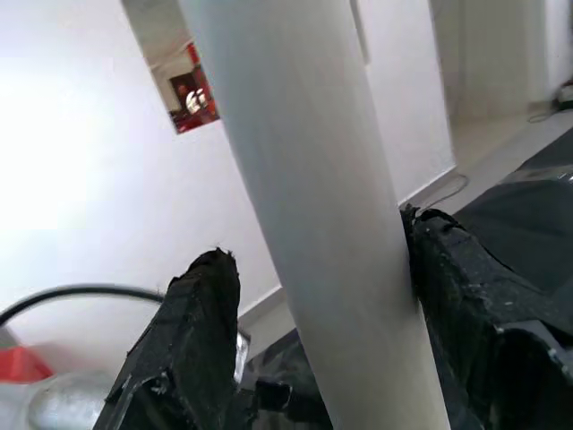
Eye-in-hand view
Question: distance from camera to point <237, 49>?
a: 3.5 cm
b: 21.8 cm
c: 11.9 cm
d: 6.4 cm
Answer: d

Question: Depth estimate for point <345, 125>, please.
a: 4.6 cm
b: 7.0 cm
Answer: b

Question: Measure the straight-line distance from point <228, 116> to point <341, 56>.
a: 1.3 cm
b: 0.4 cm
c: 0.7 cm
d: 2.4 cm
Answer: d

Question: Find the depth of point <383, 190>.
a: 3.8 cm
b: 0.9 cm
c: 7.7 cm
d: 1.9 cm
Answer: c

